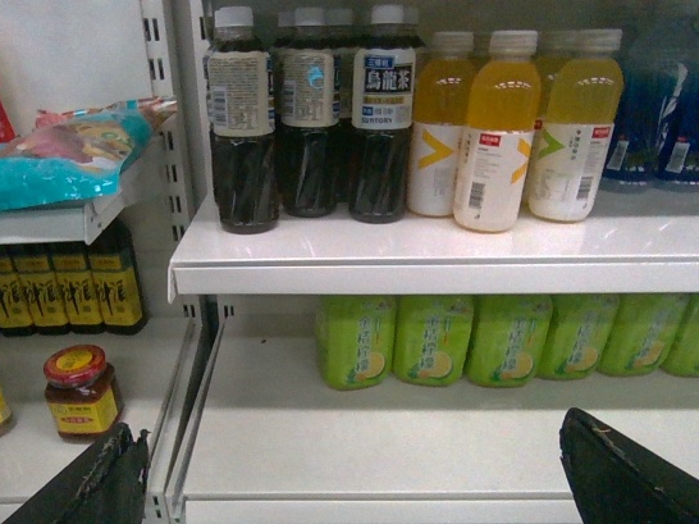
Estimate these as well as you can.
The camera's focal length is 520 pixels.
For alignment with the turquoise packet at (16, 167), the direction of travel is left.
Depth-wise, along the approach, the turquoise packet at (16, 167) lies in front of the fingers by 36.5 cm.
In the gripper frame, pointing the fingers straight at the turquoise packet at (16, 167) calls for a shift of 24.3 cm left and 4.3 cm down.
